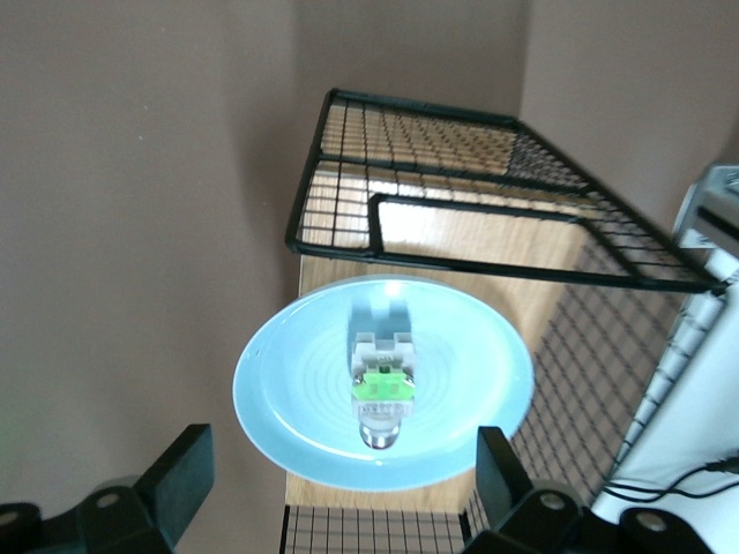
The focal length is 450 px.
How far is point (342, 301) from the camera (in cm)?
25.4
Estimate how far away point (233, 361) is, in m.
0.495
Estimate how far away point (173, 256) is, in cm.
42.3
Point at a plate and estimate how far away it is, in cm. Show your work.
Position in the image: (473, 377)
Opposite edges: (233, 383), (532, 383)
Span in the image = 532 - 233 = 299 px
Actual span ≈ 18.0 cm
Distance from the camera = focal length × actual span / span in the image = 450 × 18.0 / 299 = 27.1 cm
